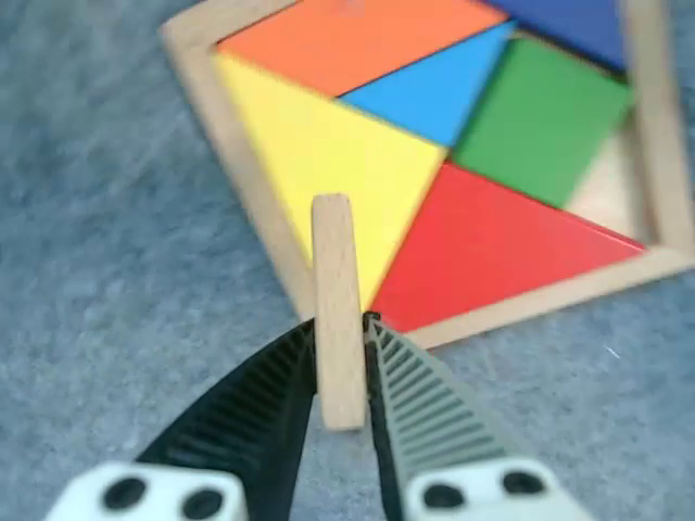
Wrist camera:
Q1. Which of the green square or the yellow triangle located at [317, 145] could be slid right, as the camera sees it, without getting any closer to the other?
[A] the green square
[B] the yellow triangle
A1. [A] the green square

Q2. Which side of the frame, right or left, would you cut away to lose the light blue triangle located at [428, 98] while keeping the green square?
[A] right
[B] left
A2. [B] left

Q3. To pass between the light blue triangle located at [428, 98] and the yellow triangle located at [317, 145] without going around either, which side of the light blue triangle located at [428, 98] should the fingers skim past, right or left?
[A] right
[B] left
A3. [B] left

Q4. Is the red triangle located at [481, 244] neither right of the centre nor in the exact middle of the photo?
[A] yes
[B] no
A4. [B] no

Q5. If the gripper ignored the item closer to the image's top edge, which of the green square or the red triangle located at [481, 244] would it pick?
[A] the green square
[B] the red triangle
A5. [B] the red triangle

